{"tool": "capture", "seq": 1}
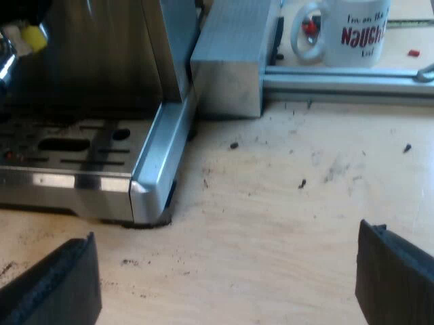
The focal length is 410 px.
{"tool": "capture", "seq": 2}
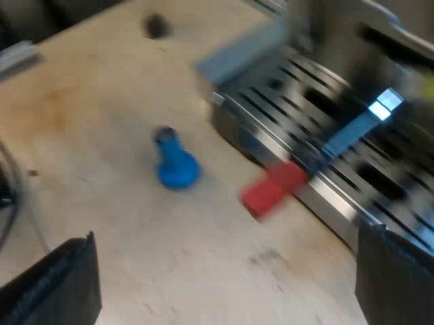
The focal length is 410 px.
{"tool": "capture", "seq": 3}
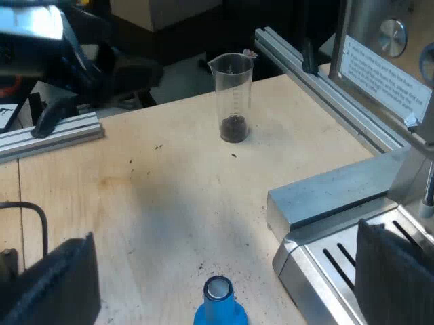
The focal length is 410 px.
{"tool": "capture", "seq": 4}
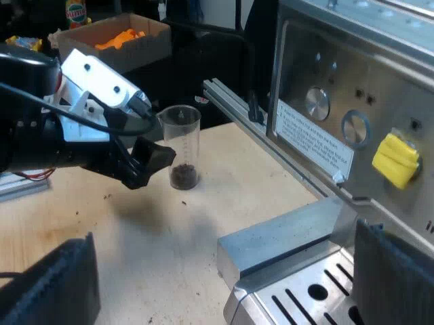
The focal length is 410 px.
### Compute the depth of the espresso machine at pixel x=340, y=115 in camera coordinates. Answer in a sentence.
The espresso machine at pixel x=340, y=115 sits 22.1 cm from the camera.

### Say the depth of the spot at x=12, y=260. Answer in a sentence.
The distance between the lens and the spot at x=12, y=260 is 48.4 cm.

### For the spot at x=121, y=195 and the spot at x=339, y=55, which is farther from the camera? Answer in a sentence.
As for the spot at x=121, y=195 and the spot at x=339, y=55, the farther away is the spot at x=121, y=195.

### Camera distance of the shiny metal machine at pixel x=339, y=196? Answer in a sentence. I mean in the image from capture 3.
Along the camera's viewing axis, the shiny metal machine at pixel x=339, y=196 is 43.3 cm out.

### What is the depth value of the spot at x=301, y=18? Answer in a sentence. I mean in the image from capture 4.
The range from the camera to the spot at x=301, y=18 is 22.6 cm.

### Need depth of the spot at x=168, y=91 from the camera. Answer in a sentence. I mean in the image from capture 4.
In camera coordinates, the spot at x=168, y=91 has a depth of 101.0 cm.

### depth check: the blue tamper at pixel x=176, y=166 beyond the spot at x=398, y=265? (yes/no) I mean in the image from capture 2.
yes

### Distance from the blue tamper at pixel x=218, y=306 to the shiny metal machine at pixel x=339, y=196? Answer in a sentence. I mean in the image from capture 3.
The 3D distance between the shiny metal machine at pixel x=339, y=196 and the blue tamper at pixel x=218, y=306 comes to 17.8 cm.

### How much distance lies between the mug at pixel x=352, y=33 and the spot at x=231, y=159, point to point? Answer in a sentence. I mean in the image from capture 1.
In the real scene, the mug at pixel x=352, y=33 and the spot at x=231, y=159 are separated by 21.6 cm, point to point.

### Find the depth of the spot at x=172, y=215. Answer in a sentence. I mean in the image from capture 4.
In camera coordinates, the spot at x=172, y=215 has a depth of 54.7 cm.

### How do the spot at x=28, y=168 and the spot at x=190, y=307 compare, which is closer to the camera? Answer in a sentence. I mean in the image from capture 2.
Of the spot at x=28, y=168 and the spot at x=190, y=307, the shallower in depth is the spot at x=190, y=307.

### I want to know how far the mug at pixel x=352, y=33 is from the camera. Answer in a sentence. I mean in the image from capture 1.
The camera sees the mug at pixel x=352, y=33 at a depth of 50.5 cm.

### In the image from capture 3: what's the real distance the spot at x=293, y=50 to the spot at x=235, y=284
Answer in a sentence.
The straight-line distance between the spot at x=293, y=50 and the spot at x=235, y=284 is 44.8 cm.

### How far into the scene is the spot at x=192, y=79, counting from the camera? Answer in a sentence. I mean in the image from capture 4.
The spot at x=192, y=79 sits 106.6 cm from the camera.

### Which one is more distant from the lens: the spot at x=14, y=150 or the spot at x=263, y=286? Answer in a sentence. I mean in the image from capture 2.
Between the spot at x=263, y=286 and the spot at x=14, y=150, the one that lies farther from the camera is the spot at x=14, y=150.

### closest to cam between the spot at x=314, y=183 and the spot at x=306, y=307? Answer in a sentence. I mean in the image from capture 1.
Comparing how far the spot at x=314, y=183 and the spot at x=306, y=307 are from the camera, the nearer is the spot at x=306, y=307.

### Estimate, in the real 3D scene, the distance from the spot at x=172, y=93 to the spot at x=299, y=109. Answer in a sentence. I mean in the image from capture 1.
Measured point to point, the spot at x=172, y=93 and the spot at x=299, y=109 are 16.1 cm apart.

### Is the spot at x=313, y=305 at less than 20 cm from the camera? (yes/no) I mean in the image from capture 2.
no

